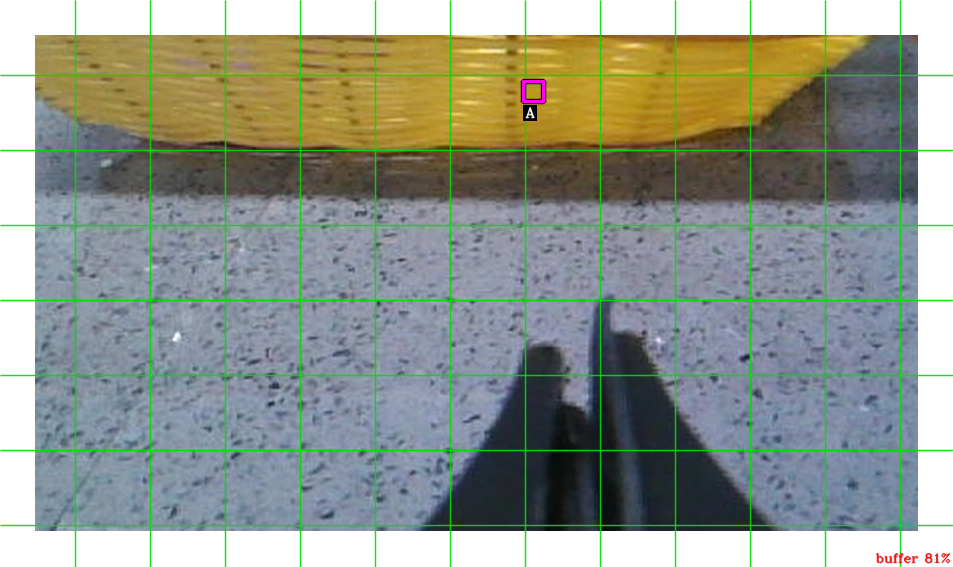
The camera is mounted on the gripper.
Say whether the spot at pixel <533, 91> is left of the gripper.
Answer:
Yes
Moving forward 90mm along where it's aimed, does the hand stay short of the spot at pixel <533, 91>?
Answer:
Yes
